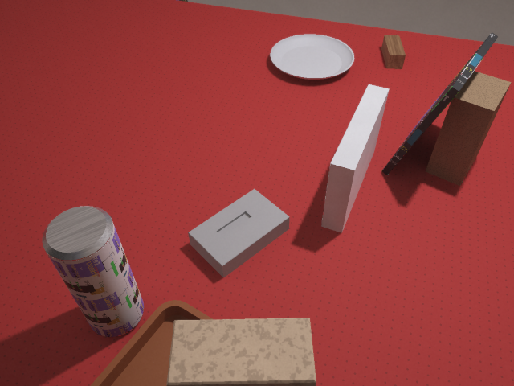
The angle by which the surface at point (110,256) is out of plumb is 0 degrees.
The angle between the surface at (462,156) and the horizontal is 90 degrees.
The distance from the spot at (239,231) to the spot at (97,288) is 16.7 centimetres.
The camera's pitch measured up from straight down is 43 degrees.
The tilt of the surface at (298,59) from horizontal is 0 degrees.
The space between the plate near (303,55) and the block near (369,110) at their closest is 14.5 centimetres.
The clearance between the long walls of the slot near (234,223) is 1.0 centimetres.
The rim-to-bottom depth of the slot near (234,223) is 0.3 centimetres.
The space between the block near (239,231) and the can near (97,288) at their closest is 7.6 centimetres.
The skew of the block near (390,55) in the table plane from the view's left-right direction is 87 degrees.
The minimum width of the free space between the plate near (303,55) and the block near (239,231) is 25.1 centimetres.
